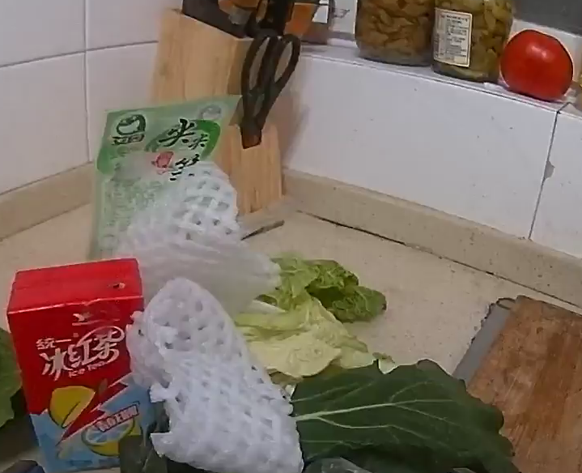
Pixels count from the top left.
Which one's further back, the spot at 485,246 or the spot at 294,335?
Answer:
The spot at 485,246.
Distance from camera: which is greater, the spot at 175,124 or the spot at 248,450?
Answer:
The spot at 175,124.
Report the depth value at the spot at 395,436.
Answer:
10.6 in.
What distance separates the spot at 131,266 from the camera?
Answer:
11.6 in.
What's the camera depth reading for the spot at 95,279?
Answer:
11.1 in.
